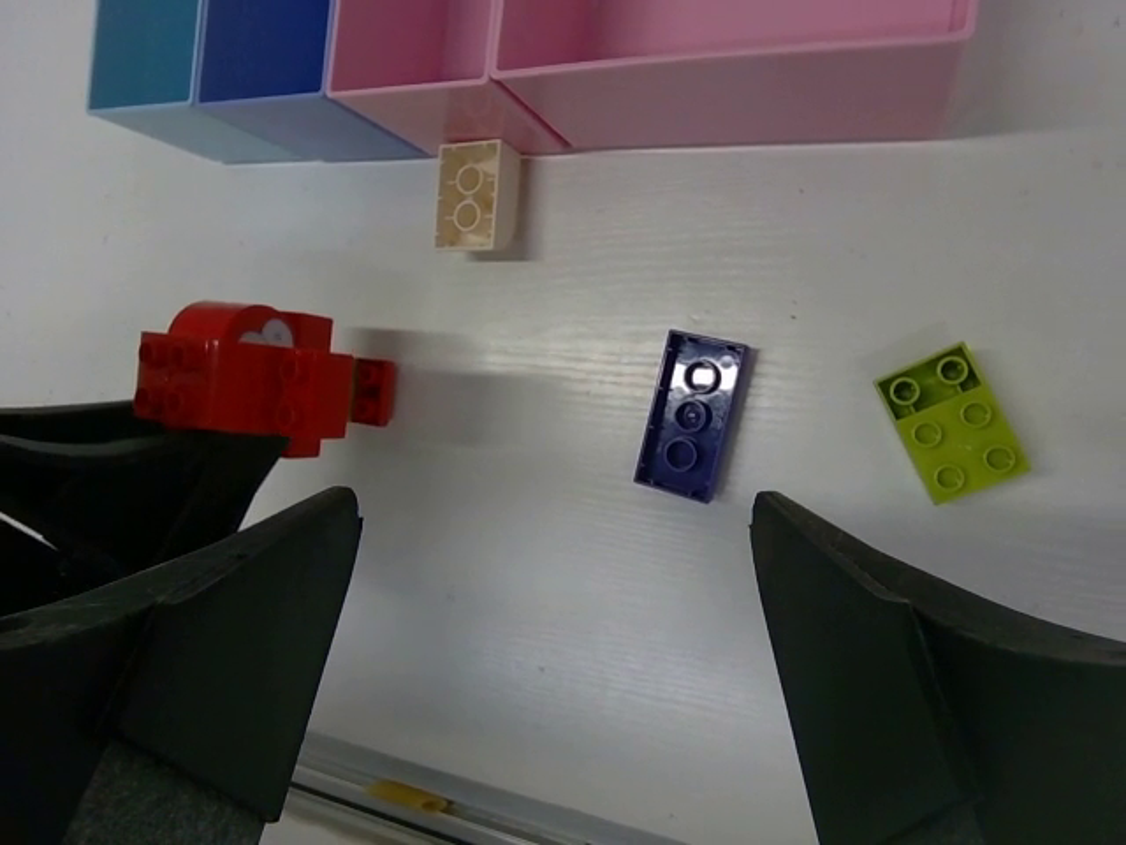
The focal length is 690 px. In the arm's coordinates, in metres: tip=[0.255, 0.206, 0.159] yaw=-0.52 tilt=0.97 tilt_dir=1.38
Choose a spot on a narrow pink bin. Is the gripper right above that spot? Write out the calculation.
Narrow pink bin: at (627, 74)
Where the gripper would land: (711, 473)
Offset right in the picture ~ -0.013 m
Offset up in the picture ~ 0.135 m
Picture right, in the arm's axes = (cos(yaw), sin(yaw)) = (cos(-0.52), sin(-0.52)) = (0.868, -0.497)
Picture up, in the arm's axes = (-sin(yaw), cos(yaw)) = (0.497, 0.868)
Move = offset right * picture right + offset up * picture up = -0.013 * (0.868, -0.497) + 0.135 * (0.497, 0.868) = (0.056, 0.124) m
New position = tip + move = (0.255, 0.206) + (0.056, 0.124) = (0.311, 0.330) m
Length of the move = sqrt(0.056**2 + 0.124**2) = 0.136 m
Lined up (within 0.02 m)? 0.136 >= 0.02, so no
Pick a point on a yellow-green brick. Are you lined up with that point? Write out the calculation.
Yellow-green brick: at (963, 448)
Where the gripper would land: (711, 473)
Offset right in the picture ~ 0.087 m
Offset up in the picture ~ 0.011 m
Picture right, in the arm's axes = (cos(yaw), sin(yaw)) = (cos(-0.52), sin(-0.52)) = (0.868, -0.497)
Picture up, in the arm's axes = (-sin(yaw), cos(yaw)) = (0.497, 0.868)
Move = offset right * picture right + offset up * picture up = 0.087 * (0.868, -0.497) + 0.011 * (0.497, 0.868) = (0.081, -0.034) m
New position = tip + move = (0.255, 0.206) + (0.081, -0.034) = (0.336, 0.172) m
Length of the move = sqrt(0.081**2 + (-0.034)**2) = 0.088 m
Lined up (within 0.02 m)? 0.088 >= 0.02, so no
